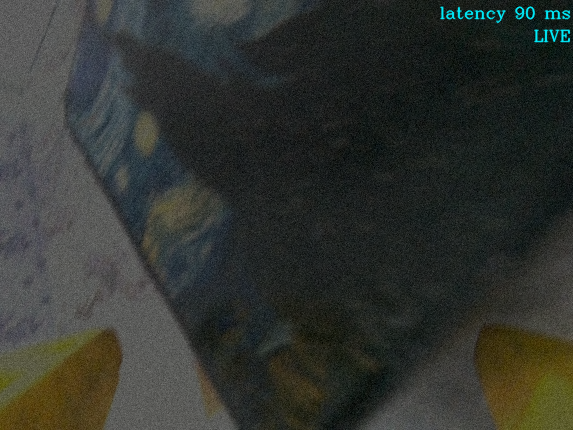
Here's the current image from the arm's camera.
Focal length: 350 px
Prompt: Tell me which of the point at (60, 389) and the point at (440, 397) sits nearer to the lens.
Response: Of the point at (60, 389) and the point at (440, 397), the camera is closer to the point at (60, 389).

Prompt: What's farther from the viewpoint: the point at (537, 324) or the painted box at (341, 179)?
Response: Between the point at (537, 324) and the painted box at (341, 179), the greater distance from the camera belongs to the point at (537, 324).

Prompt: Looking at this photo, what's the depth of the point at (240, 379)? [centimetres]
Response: Measured from the camera, the point at (240, 379) is 8.2 cm away.

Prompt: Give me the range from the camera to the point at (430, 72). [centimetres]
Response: From the viewpoint of this photo, the point at (430, 72) is 5.4 cm away.

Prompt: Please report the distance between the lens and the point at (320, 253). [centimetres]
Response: The point at (320, 253) appears at a camera distance of 6.7 cm.

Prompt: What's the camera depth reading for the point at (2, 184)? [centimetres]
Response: Seen from the camera, the point at (2, 184) lies at a depth of 49.5 cm.

